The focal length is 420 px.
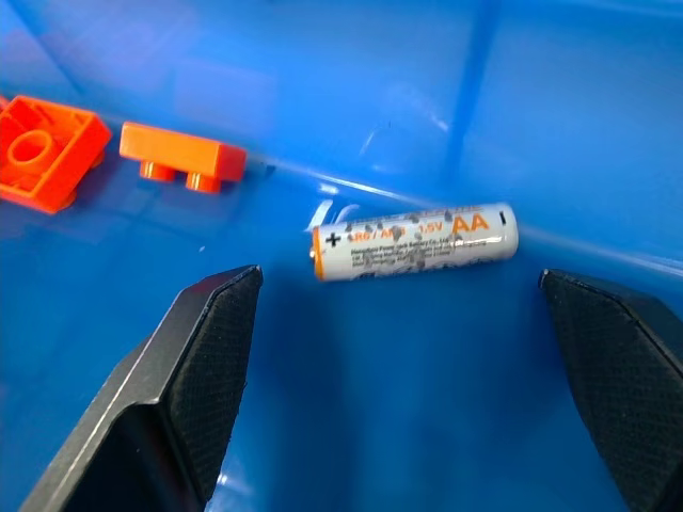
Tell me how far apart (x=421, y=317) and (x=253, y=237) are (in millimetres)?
49

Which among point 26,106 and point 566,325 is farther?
point 26,106

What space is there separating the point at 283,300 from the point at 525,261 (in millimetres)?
61

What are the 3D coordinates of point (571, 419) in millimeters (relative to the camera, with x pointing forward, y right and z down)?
(88, 50, 35)

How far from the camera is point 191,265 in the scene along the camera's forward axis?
114mm

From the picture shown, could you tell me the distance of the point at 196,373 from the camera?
65 mm

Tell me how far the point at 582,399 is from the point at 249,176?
0.099 metres

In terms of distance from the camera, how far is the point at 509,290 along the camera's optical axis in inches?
4.00

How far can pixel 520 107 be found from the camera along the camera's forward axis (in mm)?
84

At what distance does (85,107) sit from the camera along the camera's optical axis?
13.4 cm

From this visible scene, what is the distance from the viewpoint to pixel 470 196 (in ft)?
0.344

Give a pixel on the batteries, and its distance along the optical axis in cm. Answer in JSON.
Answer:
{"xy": [413, 242], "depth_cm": 9.7}

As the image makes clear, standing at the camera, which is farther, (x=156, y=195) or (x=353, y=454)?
(x=156, y=195)

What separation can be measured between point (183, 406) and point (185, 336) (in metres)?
0.010

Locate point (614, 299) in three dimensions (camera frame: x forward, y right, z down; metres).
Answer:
(0.073, 0.049, 0.008)

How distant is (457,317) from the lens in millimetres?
100

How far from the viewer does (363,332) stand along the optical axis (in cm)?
10.1
